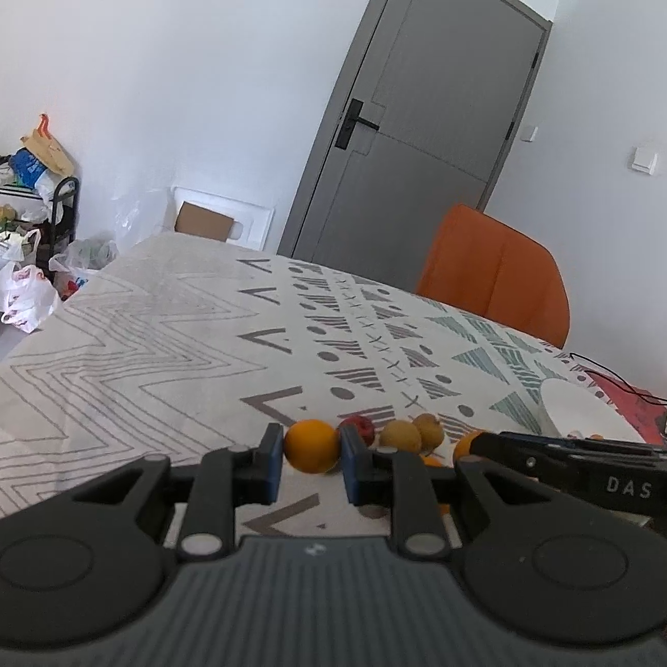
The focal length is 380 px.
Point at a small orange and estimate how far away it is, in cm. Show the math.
Pixel: (311, 443)
Edge pixels: (312, 419), (312, 473)
Size in the image = 473 - 419 = 54 px
Real size ≈ 2.0 cm
Depth = focal length · real size / size in the image = 380 · 2.0 / 54 = 14.1 cm
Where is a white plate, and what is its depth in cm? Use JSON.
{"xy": [570, 408], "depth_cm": 35.7}
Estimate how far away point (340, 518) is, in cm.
18.8
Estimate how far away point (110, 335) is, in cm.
24.6
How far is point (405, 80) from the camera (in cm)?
134.3
